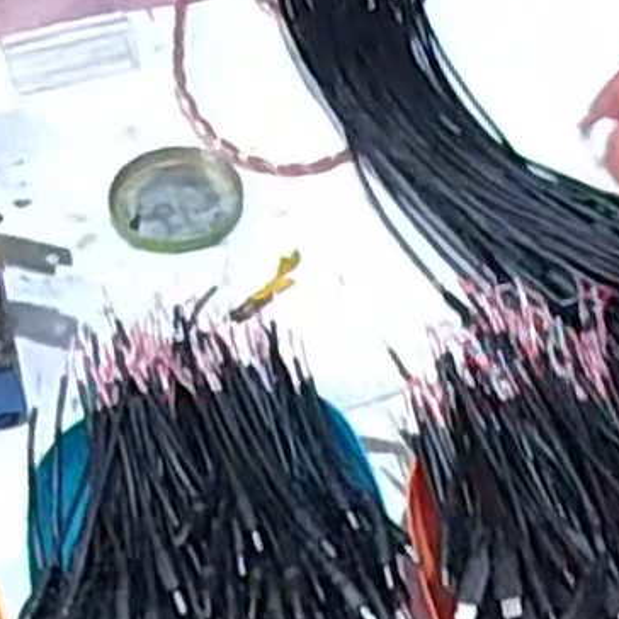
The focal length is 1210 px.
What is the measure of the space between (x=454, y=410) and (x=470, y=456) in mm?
22

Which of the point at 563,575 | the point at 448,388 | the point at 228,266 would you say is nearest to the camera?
the point at 563,575

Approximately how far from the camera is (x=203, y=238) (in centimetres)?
60.8

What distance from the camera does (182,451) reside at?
47.4cm

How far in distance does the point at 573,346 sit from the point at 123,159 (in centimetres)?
27.1

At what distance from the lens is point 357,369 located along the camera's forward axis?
21.23 inches

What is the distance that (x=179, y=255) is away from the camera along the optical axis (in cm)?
60.3

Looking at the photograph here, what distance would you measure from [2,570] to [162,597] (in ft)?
0.415

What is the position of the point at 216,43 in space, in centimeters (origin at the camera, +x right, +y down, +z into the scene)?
(-5.3, -15.1, 68.7)

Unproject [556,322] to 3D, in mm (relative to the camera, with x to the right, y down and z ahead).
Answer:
(104, 5, 507)

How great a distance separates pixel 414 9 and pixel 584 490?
1.143 ft

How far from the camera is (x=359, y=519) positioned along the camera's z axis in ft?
1.520

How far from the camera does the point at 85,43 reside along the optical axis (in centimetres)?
69.3

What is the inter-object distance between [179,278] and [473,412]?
178 mm

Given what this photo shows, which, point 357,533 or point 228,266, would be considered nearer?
point 357,533

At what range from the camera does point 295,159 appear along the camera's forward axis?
63.7 cm

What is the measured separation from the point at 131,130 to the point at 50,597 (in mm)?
292

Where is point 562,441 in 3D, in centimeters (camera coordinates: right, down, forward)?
(9.7, 5.1, 46.7)

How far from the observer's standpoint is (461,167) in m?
0.611

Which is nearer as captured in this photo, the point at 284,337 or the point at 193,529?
the point at 193,529

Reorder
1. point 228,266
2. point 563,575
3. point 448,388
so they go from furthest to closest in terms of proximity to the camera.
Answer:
point 228,266
point 448,388
point 563,575

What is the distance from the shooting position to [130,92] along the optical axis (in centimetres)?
66.9

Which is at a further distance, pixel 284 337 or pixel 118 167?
pixel 118 167
